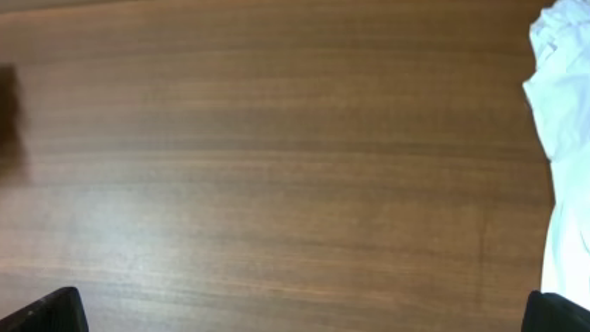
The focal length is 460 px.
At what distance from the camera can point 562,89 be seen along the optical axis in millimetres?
430

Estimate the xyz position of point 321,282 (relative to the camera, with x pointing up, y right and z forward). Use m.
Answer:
(-0.110, 0.026, 0.439)

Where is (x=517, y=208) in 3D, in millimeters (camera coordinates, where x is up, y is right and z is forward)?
(-40, 207, 416)

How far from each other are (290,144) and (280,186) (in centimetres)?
4.9

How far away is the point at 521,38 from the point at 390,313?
0.320 m

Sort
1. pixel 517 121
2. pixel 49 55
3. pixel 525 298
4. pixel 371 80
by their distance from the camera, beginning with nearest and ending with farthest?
pixel 525 298 → pixel 517 121 → pixel 371 80 → pixel 49 55

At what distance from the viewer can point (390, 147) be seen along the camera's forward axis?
0.469 m

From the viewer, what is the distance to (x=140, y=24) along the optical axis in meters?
0.627

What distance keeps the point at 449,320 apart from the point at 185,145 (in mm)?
335

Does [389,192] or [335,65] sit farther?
[335,65]

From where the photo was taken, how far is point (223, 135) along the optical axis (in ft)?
1.726

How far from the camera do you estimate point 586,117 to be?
1.363 ft

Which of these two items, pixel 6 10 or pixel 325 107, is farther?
pixel 6 10

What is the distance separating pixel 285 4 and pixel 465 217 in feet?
1.119

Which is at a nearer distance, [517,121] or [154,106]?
[517,121]

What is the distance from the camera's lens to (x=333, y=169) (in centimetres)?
47.8

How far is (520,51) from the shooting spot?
47.2 cm

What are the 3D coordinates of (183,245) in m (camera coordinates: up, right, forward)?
(-0.083, -0.116, 0.489)

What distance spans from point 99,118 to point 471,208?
1.484ft

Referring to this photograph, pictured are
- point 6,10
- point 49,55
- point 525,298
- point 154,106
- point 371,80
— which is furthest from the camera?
point 6,10

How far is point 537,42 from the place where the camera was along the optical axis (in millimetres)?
463

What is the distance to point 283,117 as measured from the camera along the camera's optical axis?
20.26 inches

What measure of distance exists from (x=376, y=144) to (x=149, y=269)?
0.271 metres
